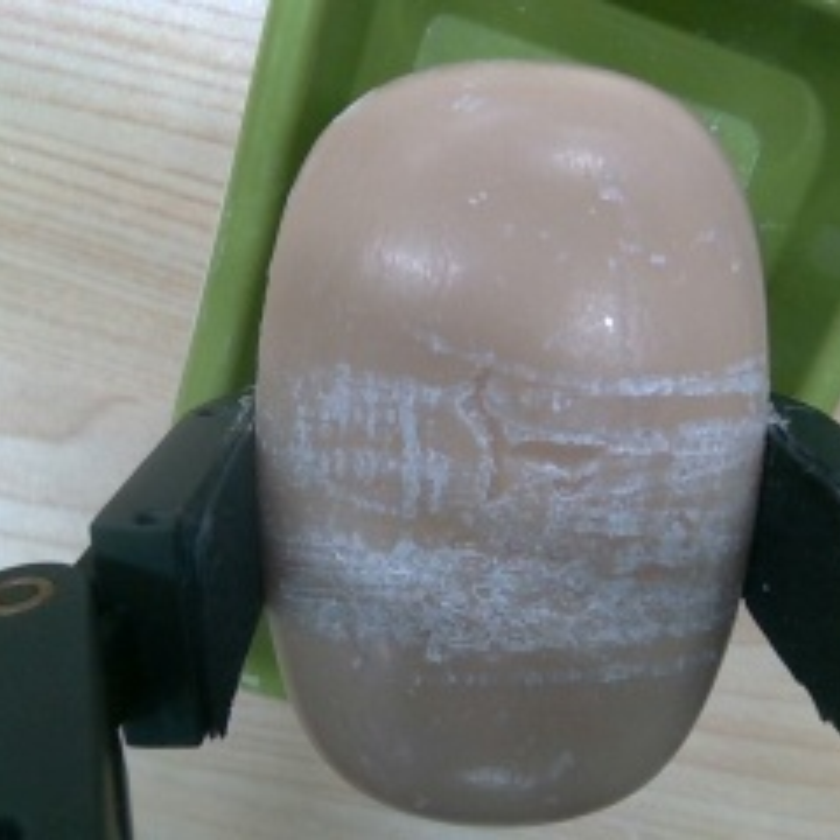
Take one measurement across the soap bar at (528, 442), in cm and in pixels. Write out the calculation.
True size ≈ 5.3 cm
Edge pixels: (260, 442), (761, 442)
Apparent size = 761 - 260 = 501 px
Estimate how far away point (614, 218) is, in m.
0.069
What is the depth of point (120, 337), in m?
0.140
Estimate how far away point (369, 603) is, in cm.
7.8
